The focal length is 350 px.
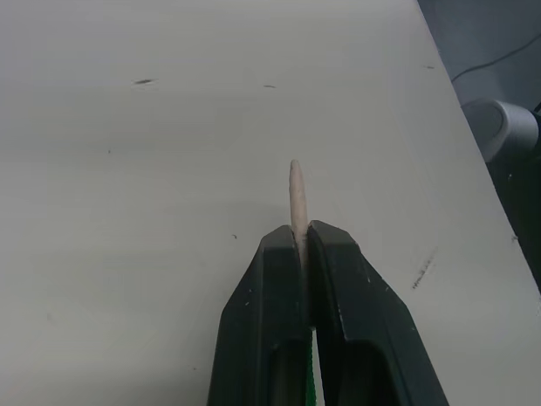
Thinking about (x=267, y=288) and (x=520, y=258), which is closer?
(x=267, y=288)

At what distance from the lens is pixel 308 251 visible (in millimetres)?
88

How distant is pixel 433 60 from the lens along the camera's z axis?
0.667 ft

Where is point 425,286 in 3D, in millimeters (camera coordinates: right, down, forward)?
(55, 30, 121)

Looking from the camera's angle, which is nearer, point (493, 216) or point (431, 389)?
point (431, 389)

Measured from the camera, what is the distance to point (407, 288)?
12.2 centimetres

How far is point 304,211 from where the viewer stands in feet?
0.37

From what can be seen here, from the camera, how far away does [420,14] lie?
0.768 ft

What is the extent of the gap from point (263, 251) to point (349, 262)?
0.73 inches

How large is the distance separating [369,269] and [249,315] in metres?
0.03

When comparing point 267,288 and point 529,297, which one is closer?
point 267,288

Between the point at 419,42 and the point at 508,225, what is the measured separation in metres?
0.13

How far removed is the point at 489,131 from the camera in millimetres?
351

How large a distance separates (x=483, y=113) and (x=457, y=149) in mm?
253

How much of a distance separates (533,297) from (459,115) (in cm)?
9.8

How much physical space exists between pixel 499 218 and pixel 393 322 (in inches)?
4.26

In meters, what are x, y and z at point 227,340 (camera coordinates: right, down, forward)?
(-0.008, 0.025, 0.062)

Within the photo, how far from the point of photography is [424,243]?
13.0 centimetres

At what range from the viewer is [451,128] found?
0.17m

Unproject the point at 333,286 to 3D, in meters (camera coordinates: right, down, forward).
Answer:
(0.012, 0.016, 0.066)

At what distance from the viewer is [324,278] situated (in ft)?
0.23
